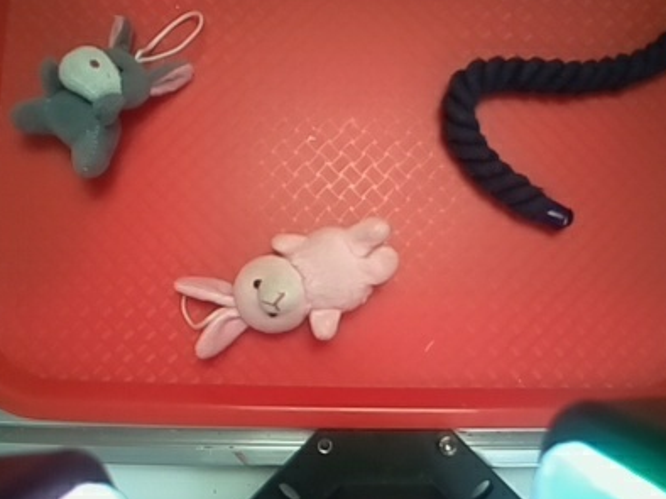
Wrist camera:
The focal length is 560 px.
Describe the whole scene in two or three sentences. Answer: A red tray with a textured surface holds two small plush animals, one pink and one gray, each with a thin loop attached. A dark twisted rope enters from the right and curves across the upper part of the tray. Parts of a gripper show along the bottom edge of the view.
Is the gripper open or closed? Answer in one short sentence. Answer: The gripper is open.
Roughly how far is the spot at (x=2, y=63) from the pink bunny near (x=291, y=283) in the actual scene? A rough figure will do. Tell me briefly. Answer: The Euclidean distance from the spot at (x=2, y=63) to the pink bunny near (x=291, y=283) measures 201 mm.
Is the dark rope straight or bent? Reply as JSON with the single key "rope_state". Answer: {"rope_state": "bent"}
